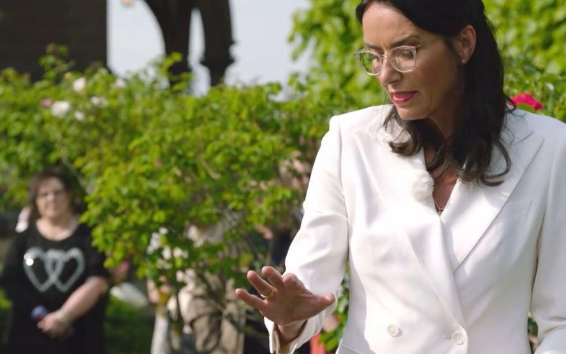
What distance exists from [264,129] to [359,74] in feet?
7.68

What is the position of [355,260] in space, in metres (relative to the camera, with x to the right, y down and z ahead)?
(0.15, 0.18, 2.87)

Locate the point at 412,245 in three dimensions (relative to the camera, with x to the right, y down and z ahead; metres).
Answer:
(0.27, 0.14, 2.81)

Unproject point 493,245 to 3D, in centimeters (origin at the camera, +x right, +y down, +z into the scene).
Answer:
(43, 14, 280)

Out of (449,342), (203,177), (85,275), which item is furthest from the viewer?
(85,275)

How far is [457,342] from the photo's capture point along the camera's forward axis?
279 centimetres

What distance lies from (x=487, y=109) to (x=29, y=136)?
658cm

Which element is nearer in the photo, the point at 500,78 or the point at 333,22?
the point at 500,78

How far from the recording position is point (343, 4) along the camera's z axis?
31.3ft

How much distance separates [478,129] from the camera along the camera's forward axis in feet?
9.62

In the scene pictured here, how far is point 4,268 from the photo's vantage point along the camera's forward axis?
27.4ft

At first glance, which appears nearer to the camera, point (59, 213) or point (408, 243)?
point (408, 243)

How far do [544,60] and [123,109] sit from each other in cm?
265

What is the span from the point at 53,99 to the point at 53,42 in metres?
16.8

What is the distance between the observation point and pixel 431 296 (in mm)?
2795

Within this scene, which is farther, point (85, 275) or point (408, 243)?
point (85, 275)

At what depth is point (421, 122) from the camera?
3006 millimetres

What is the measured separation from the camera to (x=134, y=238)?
22.4ft

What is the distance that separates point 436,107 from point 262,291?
557 millimetres

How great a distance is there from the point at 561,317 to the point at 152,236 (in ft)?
14.0

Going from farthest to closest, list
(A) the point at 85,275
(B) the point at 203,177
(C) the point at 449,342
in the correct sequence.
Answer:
(A) the point at 85,275 > (B) the point at 203,177 > (C) the point at 449,342

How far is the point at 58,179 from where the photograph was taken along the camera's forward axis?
329 inches

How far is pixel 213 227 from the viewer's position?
23.0ft
